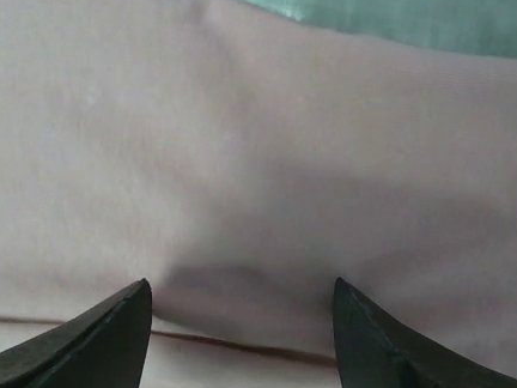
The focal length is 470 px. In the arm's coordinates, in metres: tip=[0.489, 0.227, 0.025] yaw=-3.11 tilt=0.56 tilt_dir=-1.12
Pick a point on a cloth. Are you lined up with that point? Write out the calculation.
Cloth: at (84, 132)
Spot straight below the gripper: (246, 282)
Gap right in the picture ≈ -0.054 m
Gap up in the picture ≈ 0.047 m
Picture right, in the arm's axes = (cos(yaw), sin(yaw)) = (cos(-3.11), sin(-3.11)) = (-1.000, -0.032)
Picture up, in the arm's axes = (-sin(yaw), cos(yaw)) = (0.032, -1.000)
Move = gap right × picture right + gap up × picture up = -0.054 × (-1.000, -0.032) + 0.047 × (0.032, -1.000) = (0.056, -0.045) m
Goal = tip + move = (0.489, 0.227) + (0.056, -0.045) = (0.545, 0.182) m
Length of the move = √(0.056² + (-0.045)²) = 0.072 m
Lined up (within 0.02 m)? 0.072 ≥ 0.02, so no
